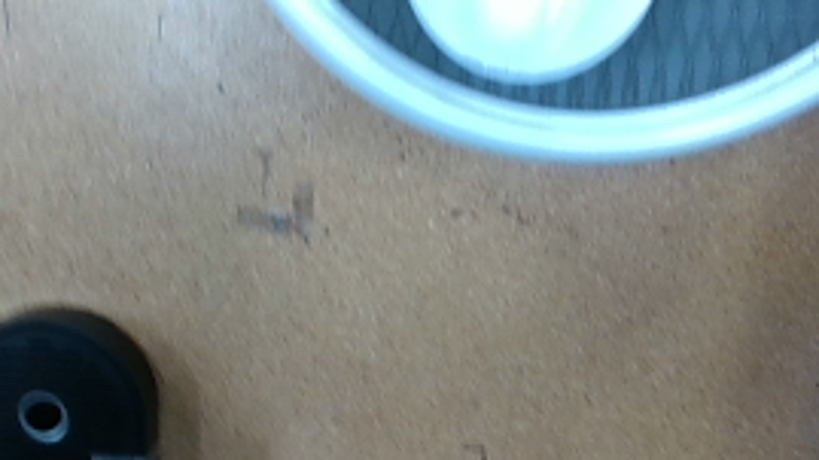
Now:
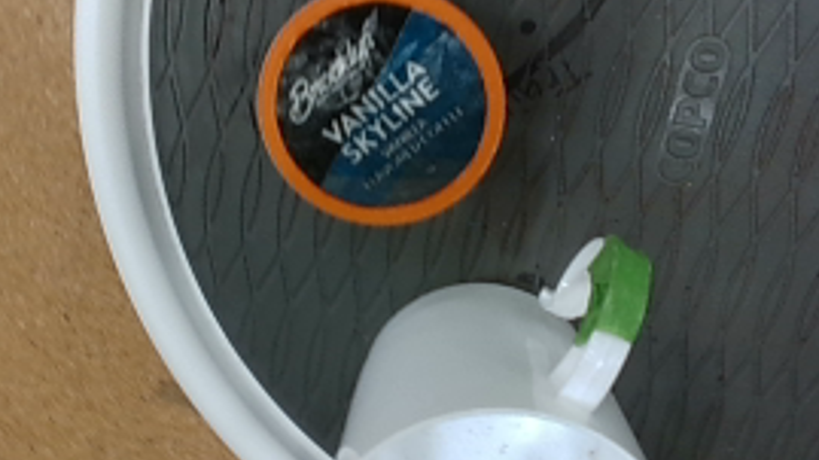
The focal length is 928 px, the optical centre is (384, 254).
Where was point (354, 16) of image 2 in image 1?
out of view
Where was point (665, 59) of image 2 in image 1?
out of view
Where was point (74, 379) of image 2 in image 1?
[165, 221]
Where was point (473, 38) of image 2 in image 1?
out of view
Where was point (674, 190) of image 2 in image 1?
out of view
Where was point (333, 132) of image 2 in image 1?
out of view
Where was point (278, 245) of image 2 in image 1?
out of view
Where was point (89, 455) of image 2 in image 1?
[187, 293]
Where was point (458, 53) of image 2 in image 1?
out of view
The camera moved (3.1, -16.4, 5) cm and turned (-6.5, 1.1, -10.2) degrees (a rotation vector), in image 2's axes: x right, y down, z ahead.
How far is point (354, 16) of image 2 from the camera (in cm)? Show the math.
In image 1: out of view, so can't triangulate
Depth ~ 18.6 cm
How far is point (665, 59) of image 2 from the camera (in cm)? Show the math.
In image 1: out of view, so can't triangulate
Depth ~ 22.7 cm
